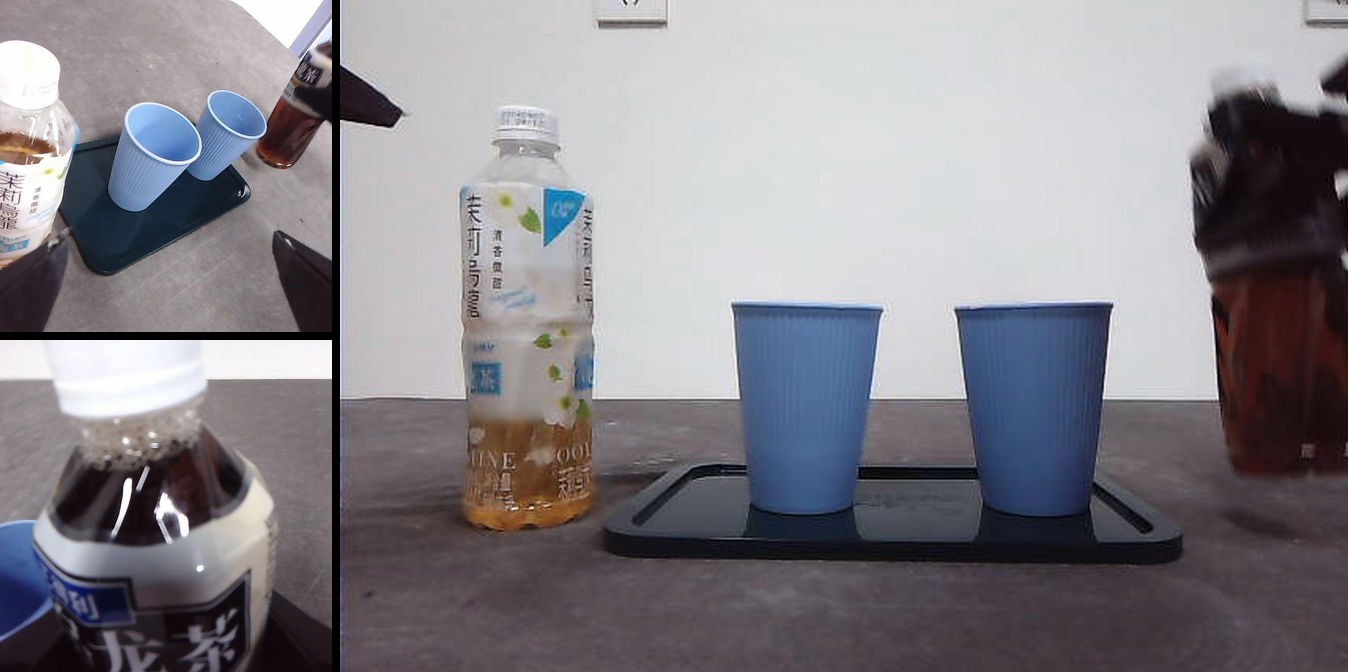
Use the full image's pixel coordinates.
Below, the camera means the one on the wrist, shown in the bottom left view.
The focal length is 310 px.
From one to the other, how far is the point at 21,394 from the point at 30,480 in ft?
0.90

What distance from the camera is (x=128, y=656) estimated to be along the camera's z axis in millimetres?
64

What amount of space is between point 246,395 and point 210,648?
0.50m

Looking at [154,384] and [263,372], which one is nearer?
[154,384]

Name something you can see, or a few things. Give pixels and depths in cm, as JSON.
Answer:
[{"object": "dark tea bottle", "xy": [155, 547], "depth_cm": 5.6}]

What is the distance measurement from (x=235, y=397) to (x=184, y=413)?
18.92 inches

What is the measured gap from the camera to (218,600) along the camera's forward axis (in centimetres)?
5.9

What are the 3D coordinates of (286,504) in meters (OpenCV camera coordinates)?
(0.129, -0.002, 0.330)

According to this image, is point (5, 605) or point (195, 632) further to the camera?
point (5, 605)

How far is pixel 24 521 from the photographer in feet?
0.67

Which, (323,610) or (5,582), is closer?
(5,582)

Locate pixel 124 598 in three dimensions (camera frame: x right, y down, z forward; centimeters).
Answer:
(-0.8, 1.7, 5.6)

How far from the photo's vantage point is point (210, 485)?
6.5cm

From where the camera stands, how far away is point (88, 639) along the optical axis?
0.214 feet

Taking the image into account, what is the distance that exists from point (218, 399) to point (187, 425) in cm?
47.5

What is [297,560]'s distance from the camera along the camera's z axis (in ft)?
0.92

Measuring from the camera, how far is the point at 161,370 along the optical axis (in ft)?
0.20

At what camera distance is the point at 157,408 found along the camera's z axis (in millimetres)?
61
